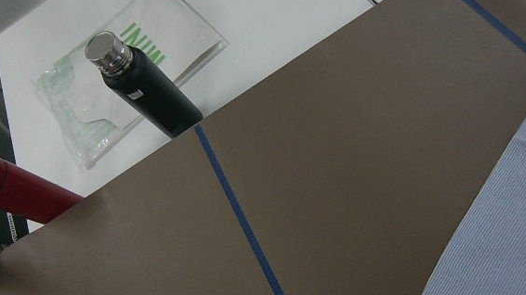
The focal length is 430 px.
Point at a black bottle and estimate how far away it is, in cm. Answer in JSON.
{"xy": [145, 89], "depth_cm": 61.4}
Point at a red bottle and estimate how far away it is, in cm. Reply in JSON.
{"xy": [19, 193], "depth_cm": 59.2}
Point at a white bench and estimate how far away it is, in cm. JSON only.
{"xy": [265, 1], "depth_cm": 83.1}
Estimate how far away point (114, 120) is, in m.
0.831
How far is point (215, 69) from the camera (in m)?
0.804
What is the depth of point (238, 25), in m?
0.829
